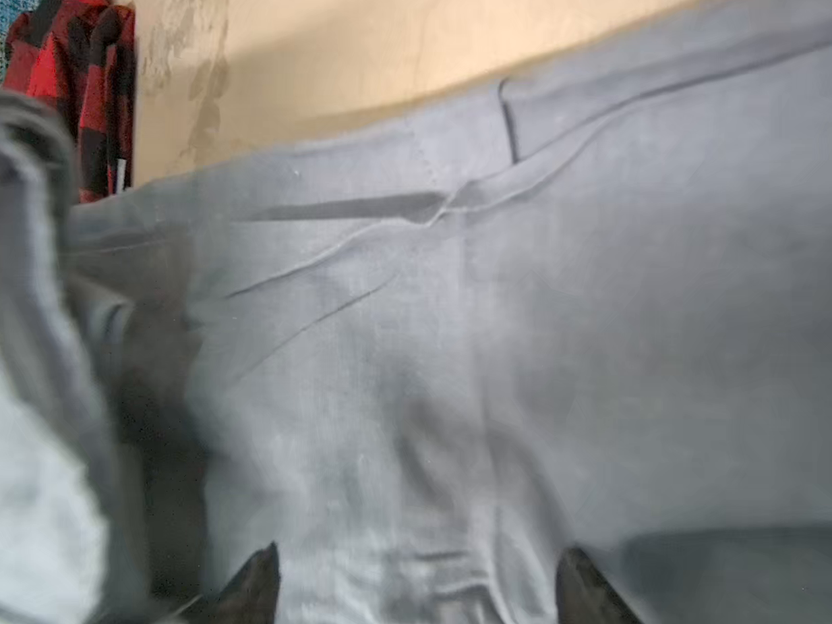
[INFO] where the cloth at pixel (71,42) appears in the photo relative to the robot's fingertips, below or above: above
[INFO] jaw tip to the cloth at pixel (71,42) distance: 384 millimeters
